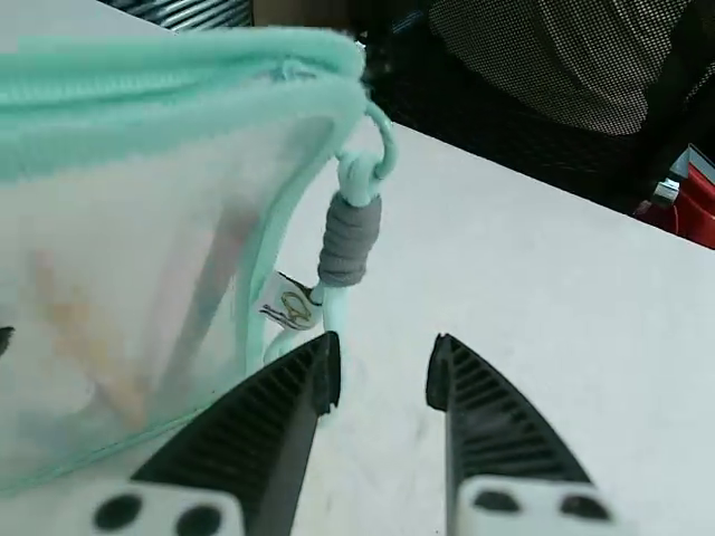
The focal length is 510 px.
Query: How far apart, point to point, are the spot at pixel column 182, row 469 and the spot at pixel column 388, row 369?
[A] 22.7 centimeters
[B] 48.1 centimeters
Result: A
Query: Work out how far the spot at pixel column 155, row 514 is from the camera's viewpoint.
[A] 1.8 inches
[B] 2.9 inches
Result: B
